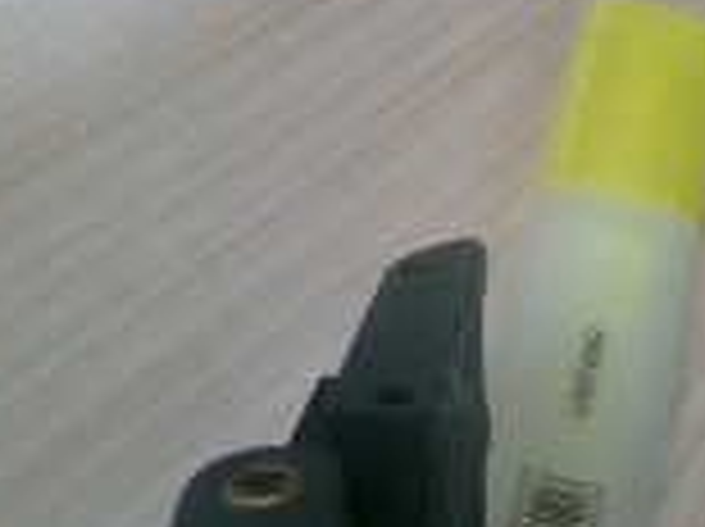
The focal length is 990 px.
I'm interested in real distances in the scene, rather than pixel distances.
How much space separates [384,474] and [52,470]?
0.076m

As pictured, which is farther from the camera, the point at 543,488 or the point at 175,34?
the point at 175,34

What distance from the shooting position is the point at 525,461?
120 millimetres

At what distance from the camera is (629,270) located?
0.430 feet

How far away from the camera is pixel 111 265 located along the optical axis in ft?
0.499

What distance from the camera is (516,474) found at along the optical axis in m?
0.119

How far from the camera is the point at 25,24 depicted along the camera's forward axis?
0.573ft

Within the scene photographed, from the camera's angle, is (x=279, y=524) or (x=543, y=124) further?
(x=543, y=124)

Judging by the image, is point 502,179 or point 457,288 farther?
point 502,179

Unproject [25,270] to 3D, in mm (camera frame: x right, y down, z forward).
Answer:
(-45, 1, 152)

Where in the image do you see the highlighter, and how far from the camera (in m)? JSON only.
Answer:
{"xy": [602, 329], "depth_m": 0.127}

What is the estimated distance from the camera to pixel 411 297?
9.1 cm

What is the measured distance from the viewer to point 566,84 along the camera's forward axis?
152 mm

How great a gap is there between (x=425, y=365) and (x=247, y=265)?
0.077 m

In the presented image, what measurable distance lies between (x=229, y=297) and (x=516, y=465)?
5.1 cm

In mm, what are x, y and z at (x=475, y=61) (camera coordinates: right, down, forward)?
(22, -35, 171)

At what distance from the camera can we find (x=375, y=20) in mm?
176

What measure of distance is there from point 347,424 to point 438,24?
116mm
